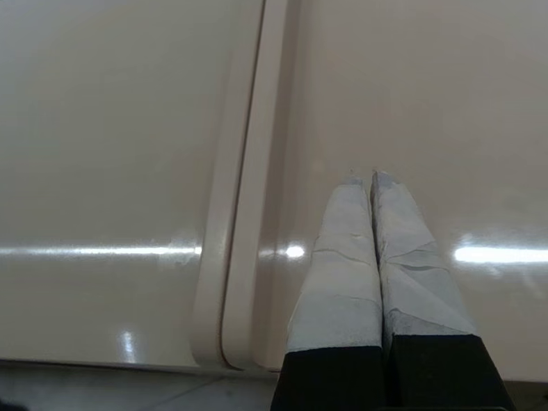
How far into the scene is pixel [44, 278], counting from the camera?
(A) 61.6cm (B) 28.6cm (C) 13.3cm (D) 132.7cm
(B)
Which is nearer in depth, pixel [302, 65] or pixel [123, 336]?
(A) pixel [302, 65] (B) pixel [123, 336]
(B)
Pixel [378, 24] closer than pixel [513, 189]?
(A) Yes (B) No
(B)
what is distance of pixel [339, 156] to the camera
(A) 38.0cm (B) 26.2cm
(B)
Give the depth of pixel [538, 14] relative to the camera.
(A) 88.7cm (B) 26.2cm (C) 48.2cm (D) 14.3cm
(B)
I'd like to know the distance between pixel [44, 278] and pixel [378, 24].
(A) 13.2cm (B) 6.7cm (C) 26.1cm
(C)
